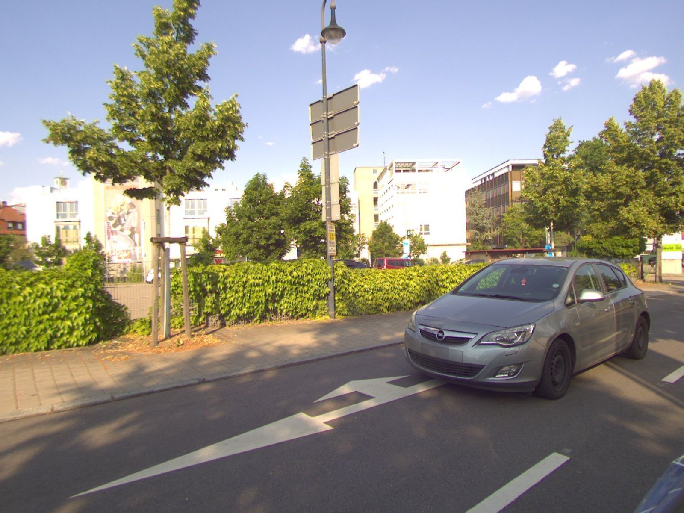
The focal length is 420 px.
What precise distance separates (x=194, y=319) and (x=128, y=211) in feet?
193

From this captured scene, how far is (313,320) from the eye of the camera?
8.79m

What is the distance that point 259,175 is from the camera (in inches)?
1034

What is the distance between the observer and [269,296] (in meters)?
8.39

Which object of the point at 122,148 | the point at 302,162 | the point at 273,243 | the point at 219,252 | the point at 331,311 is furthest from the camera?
the point at 219,252

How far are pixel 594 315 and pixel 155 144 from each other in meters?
6.27

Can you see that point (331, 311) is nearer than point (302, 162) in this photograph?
Yes

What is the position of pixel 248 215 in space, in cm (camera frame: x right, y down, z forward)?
(-561, -237, 2540)

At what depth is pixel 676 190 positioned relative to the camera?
19323mm

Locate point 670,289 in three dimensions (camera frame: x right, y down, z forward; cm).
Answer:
(1276, 124, 1638)

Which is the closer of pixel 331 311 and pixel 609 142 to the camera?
pixel 331 311

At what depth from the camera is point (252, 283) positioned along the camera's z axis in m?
8.22

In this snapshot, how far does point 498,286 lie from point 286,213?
13.4 meters

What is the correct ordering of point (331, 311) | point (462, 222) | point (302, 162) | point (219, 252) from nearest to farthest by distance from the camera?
point (331, 311)
point (302, 162)
point (219, 252)
point (462, 222)

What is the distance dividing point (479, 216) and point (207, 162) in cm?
7335

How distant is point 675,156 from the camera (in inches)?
825

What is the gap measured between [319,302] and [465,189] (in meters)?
69.8

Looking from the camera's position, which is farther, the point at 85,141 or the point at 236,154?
the point at 236,154

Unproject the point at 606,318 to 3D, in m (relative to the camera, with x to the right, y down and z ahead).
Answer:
(3.20, 0.72, 5.12)

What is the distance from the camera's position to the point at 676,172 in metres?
19.4

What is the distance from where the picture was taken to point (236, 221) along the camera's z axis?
1032 inches

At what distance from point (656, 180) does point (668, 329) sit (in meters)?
15.5

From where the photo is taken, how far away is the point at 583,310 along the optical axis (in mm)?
4836
